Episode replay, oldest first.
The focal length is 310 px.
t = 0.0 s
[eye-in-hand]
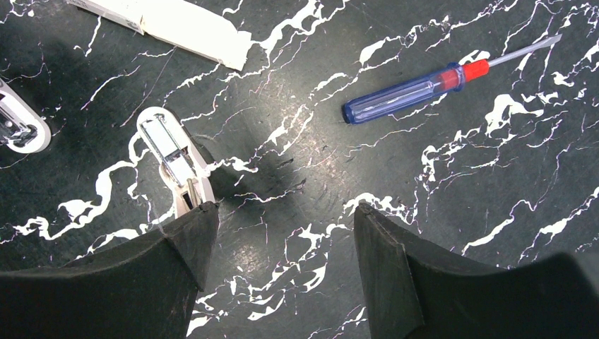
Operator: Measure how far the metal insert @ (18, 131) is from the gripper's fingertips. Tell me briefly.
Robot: Measured at the fingertips, my distance to the metal insert @ (18, 131) is 21.1 centimeters.
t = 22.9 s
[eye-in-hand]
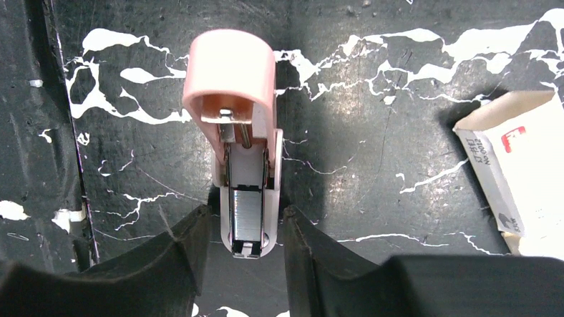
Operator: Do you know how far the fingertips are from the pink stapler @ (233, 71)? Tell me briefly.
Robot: The separation between the fingertips and the pink stapler @ (233, 71) measures 9.1 centimeters.
